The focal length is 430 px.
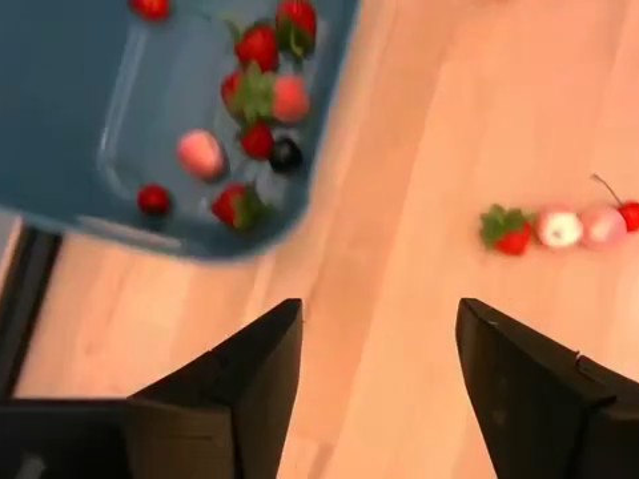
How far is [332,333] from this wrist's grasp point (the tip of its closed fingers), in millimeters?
227

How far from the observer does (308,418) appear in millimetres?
326

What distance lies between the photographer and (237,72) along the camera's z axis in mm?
309

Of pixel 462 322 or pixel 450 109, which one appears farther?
pixel 450 109

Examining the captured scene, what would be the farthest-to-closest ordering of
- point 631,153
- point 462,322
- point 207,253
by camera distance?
point 631,153, point 207,253, point 462,322

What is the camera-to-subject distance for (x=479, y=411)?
8.9 cm

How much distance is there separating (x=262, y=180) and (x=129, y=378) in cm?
17.8

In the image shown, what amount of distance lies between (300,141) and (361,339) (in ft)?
0.518

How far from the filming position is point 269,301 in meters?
0.330

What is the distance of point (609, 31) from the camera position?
34.6 centimetres

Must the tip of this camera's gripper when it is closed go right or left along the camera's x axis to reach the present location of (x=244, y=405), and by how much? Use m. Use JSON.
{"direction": "left", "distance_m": 0.027}

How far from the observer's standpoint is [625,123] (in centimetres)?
34.2

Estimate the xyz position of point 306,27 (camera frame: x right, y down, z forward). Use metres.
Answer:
(-0.009, -0.154, 0.314)

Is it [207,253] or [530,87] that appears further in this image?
[530,87]

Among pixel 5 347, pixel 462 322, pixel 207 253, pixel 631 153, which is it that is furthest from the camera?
pixel 631 153

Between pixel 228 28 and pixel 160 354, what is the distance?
0.834 feet

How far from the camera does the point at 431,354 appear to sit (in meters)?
0.330

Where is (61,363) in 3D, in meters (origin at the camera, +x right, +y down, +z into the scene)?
(-0.190, 0.092, 0.325)

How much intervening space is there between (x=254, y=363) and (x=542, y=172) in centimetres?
33.8

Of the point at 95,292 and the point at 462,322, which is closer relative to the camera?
the point at 462,322

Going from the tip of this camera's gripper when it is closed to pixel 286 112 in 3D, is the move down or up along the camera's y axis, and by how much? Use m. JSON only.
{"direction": "up", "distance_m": 0.112}

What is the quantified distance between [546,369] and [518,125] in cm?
32.3

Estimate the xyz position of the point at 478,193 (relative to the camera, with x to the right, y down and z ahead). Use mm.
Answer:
(127, -37, 337)

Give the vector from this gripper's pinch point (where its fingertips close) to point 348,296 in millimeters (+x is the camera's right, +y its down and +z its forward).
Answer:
(6, 23, 223)

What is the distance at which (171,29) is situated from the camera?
336mm

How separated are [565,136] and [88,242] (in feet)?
1.257

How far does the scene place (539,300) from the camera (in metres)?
0.334
